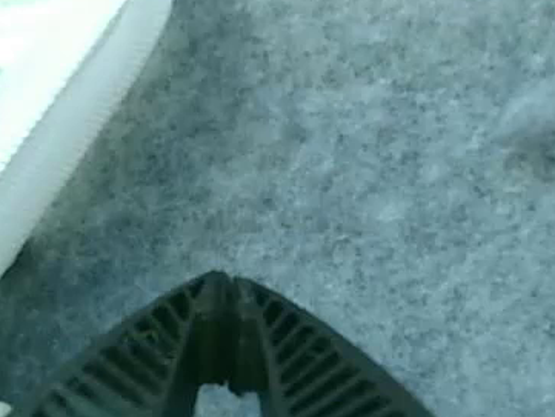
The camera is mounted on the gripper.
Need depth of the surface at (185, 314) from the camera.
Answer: 12 cm
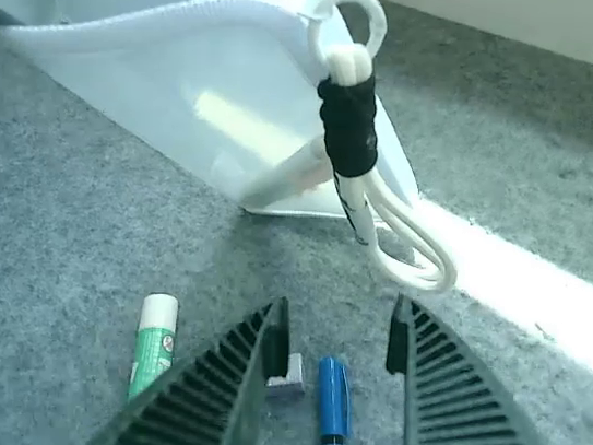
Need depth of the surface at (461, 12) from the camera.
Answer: 47 cm
